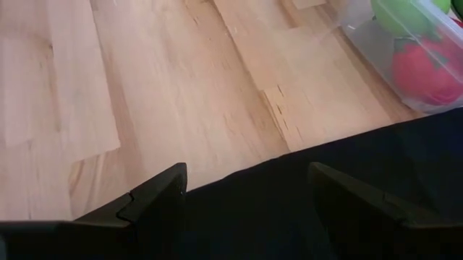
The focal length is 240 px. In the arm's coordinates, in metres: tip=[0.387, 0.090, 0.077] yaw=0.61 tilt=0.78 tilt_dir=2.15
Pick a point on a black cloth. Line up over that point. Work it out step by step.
Black cloth: pixel (253, 221)
Spot straight below the gripper: (241, 197)
Error right in the picture ≈ 0.009 m
Error up in the picture ≈ -0.017 m
Picture right, in the arm's axes = (cos(yaw), sin(yaw)) = (cos(0.61), sin(0.61)) = (0.820, 0.573)
Picture up, in the arm's axes = (-sin(yaw), cos(yaw)) = (-0.573, 0.820)
Move = error right × picture right + error up × picture up = 0.009 × (0.820, 0.573) + (-0.017) × (-0.573, 0.820) = (0.017, -0.009) m
New position = tip + move = (0.387, 0.090) + (0.017, -0.009) = (0.404, 0.081) m
Distance to move = √(0.017² + (-0.009)²) = 0.019 m
Lined up before moving (within 0.02 m)? 0.019 < 0.02, so yes
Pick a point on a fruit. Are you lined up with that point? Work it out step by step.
Fruit: pixel (427, 83)
Spot straight below the gripper: (241, 197)
Error right in the picture ≈ 0.160 m
Error up in the picture ≈ 0.092 m
Picture right, in the arm's axes = (cos(yaw), sin(yaw)) = (cos(0.61), sin(0.61)) = (0.820, 0.573)
Picture up, in the arm's axes = (-sin(yaw), cos(yaw)) = (-0.573, 0.820)
Move = error right × picture right + error up × picture up = 0.160 × (0.820, 0.573) + 0.092 × (-0.573, 0.820) = (0.078, 0.167) m
New position = tip + move = (0.387, 0.090) + (0.078, 0.167) = (0.465, 0.257) m
Distance to move = √(0.078² + 0.167²) = 0.184 m
Lined up (within 0.02 m)? 0.184 ≥ 0.02, so no
